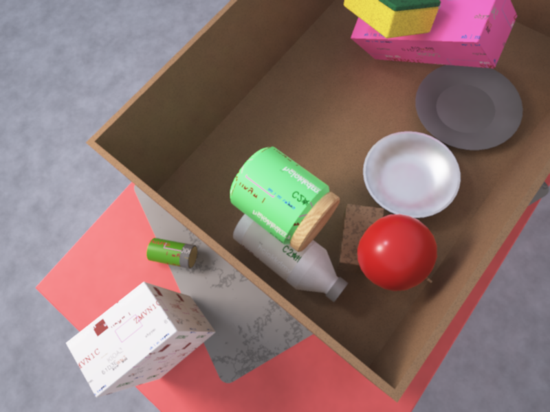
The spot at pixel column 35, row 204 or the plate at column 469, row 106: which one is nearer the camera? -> The plate at column 469, row 106
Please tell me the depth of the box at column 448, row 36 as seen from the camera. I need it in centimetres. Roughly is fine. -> Roughly 46 centimetres
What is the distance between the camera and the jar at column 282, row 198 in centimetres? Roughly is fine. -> Roughly 40 centimetres
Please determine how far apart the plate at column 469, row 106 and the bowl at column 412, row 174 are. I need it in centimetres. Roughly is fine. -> Roughly 14 centimetres
